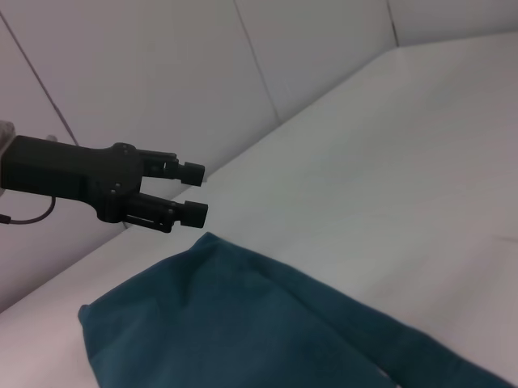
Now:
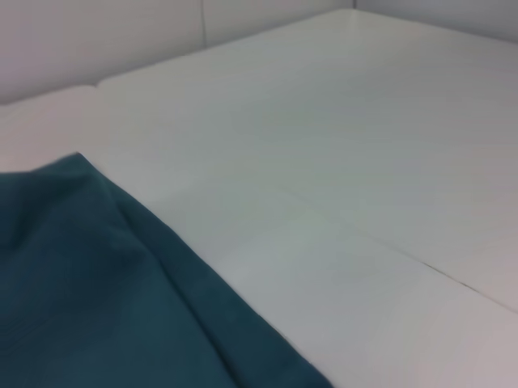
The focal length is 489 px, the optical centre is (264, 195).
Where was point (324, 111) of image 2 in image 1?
[390, 143]
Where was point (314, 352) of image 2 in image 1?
[421, 321]
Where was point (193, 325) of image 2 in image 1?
[327, 325]
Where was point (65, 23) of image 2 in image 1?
[173, 142]
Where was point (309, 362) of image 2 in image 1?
[419, 328]
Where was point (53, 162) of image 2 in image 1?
[194, 244]
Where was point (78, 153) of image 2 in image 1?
[209, 232]
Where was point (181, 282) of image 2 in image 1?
[310, 299]
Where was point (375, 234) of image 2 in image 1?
[453, 225]
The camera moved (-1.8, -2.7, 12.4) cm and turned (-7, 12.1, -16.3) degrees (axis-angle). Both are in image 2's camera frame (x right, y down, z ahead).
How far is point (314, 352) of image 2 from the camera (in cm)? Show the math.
Same point in image 1: (421, 321)
Lens distortion: small
Without the rotation = (421, 321) rotated by (7, -12.1, 16.3) degrees = (281, 278)
Disparity in y = 278 − 352 = -74 px
Pixels from centre = 278 − 195 = 83 px
Depth = (focal length × move down − pixels from centre × move ahead) / disparity = (489 × (-2.7) − 83 × 12.4) / (-74) = (-1320.3 − 1029.2) / (-74) = -2349.5 / (-74) = 31.8 cm
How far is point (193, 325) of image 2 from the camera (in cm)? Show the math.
Same point in image 1: (327, 325)
Lens distortion: small
Without the rotation = (327, 325) rotated by (7, -12.1, 16.3) degrees = (194, 261)
Disparity in y = 261 − 325 = -64 px
Pixels from centre = 261 − 195 = 66 px
Depth = (focal length × move down − pixels from centre × move ahead) / disparity = (489 × (-2.7) − 66 × 12.4) / (-64) = (-1320.3 − 818.4) / (-64) = -2138.7 / (-64) = 33.4 cm
